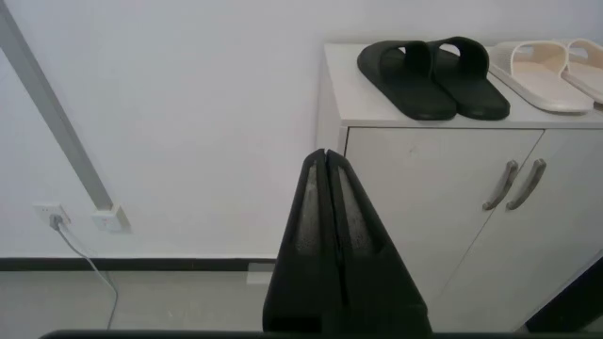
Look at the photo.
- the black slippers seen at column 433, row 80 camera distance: 36.6 centimeters.
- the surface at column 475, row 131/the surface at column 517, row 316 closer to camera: The surface at column 475, row 131.
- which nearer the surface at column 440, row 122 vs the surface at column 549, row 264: The surface at column 440, row 122.
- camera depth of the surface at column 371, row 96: 34.5 centimeters.
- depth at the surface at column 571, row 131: 33.1 centimeters.
